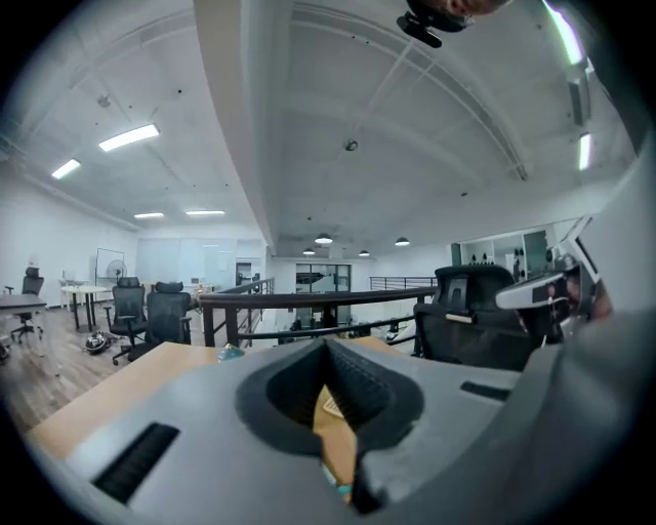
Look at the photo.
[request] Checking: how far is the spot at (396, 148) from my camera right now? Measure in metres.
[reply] 2.476 metres
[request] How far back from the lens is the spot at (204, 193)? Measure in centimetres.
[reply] 325.2 centimetres
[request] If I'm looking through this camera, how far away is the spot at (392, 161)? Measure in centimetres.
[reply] 284.1 centimetres
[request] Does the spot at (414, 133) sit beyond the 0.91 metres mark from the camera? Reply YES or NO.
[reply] YES
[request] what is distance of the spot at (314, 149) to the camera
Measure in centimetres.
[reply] 256.0 centimetres
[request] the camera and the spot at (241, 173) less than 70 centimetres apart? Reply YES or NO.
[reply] NO
